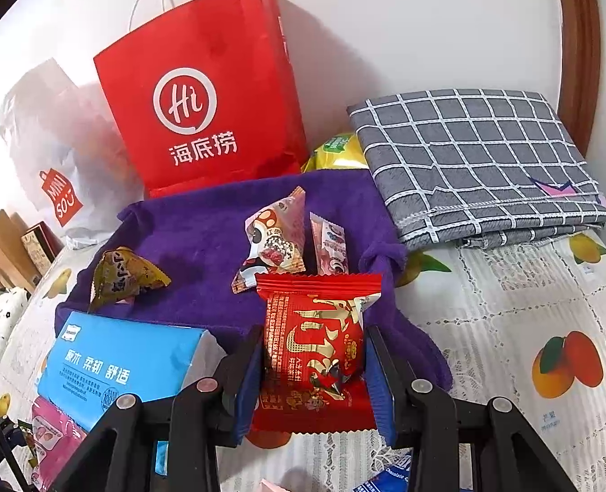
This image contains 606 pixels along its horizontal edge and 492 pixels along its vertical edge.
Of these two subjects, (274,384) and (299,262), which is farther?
(299,262)

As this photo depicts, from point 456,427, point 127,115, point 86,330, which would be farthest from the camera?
point 127,115

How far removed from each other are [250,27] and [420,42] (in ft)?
0.764

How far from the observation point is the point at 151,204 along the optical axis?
354mm

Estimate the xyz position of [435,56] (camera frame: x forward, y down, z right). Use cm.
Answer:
(29.1, -27.2, 18.2)

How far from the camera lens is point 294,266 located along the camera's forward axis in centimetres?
18.8

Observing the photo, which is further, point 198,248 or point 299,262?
point 198,248

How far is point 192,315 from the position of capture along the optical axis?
0.741 ft

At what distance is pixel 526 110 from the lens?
271 millimetres

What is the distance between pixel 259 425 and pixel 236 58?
12.03 inches

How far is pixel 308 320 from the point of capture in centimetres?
10.7

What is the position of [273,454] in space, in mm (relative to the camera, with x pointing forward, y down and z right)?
(131, 124, -19)

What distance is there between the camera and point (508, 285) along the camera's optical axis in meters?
0.186

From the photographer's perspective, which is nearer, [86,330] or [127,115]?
[86,330]

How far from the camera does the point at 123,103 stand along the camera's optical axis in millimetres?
261

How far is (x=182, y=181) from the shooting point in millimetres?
343

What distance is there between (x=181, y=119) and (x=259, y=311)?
9.41 inches

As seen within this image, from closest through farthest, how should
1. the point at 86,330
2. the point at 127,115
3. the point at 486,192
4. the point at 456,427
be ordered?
the point at 456,427 → the point at 86,330 → the point at 486,192 → the point at 127,115

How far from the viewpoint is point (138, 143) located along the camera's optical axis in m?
0.303

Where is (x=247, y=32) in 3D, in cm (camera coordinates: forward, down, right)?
(21.5, -21.6, -5.8)

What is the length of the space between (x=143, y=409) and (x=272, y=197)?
28.0cm

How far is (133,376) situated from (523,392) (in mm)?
241

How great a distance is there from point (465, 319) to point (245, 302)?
0.175 metres
